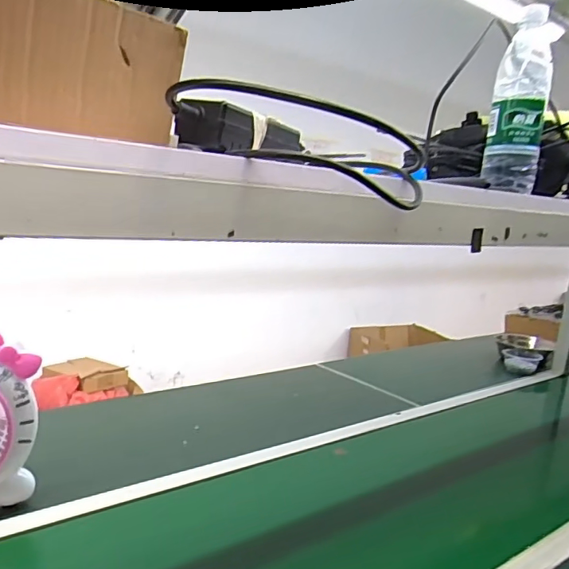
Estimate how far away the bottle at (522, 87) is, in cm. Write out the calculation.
Edges: (537, 4), (506, 192)
True size ≈ 24.8 cm
Apparent size = sqrt((537 - 506)^2 + (192 - 4)^2) = 191 px
Focal length ≈ 510 px
Depth = focal length * true size / apparent size = 510 * 24.8 / 191 = 66.2 cm
